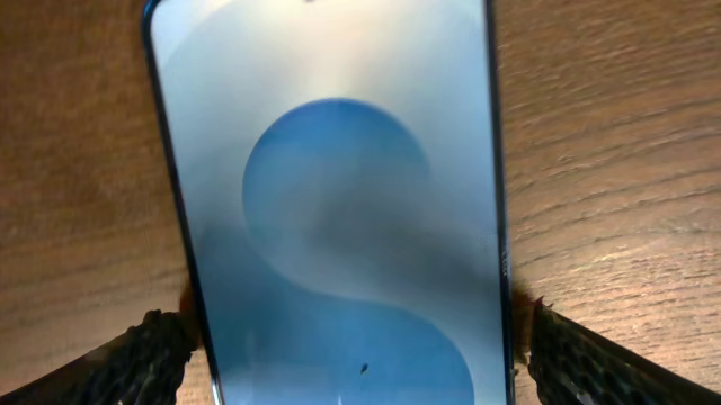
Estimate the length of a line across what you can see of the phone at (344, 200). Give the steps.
True size ≈ 8.4 cm
Opposite edges: (177, 208), (502, 194)
Size in the image = √((502 − 177)² + (208 − 194)²) = 325 px
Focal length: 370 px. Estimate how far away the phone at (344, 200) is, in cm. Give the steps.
Depth = focal length × true size ÷ size in the image = 370 × 8.4 ÷ 325 = 9.6 cm
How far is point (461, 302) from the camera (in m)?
0.098
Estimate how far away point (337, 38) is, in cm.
8.8
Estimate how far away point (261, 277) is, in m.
0.096
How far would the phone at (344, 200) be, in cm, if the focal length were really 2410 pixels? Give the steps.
Depth = focal length × true size ÷ size in the image = 2410 × 8.4 ÷ 325 = 62.3 cm
